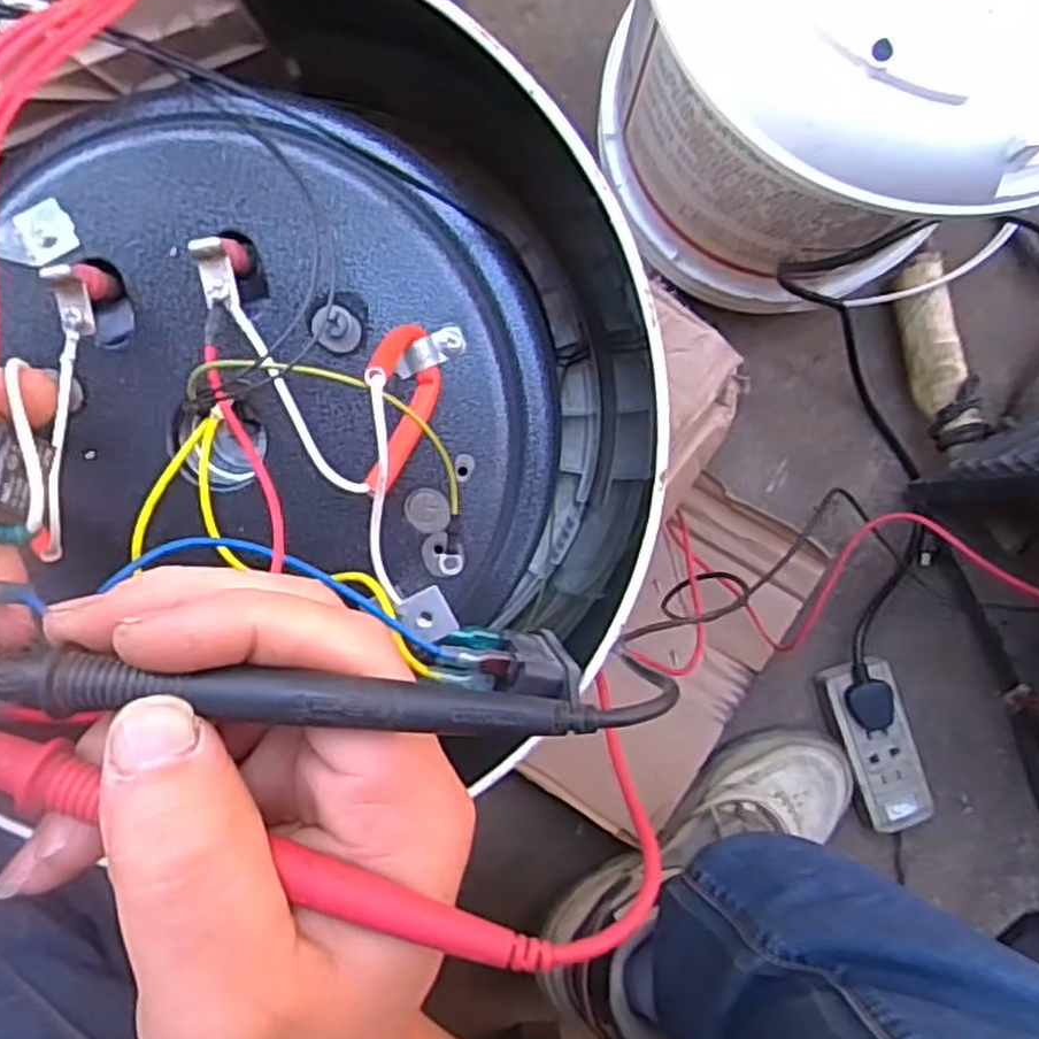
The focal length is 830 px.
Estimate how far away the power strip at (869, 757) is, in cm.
64.1
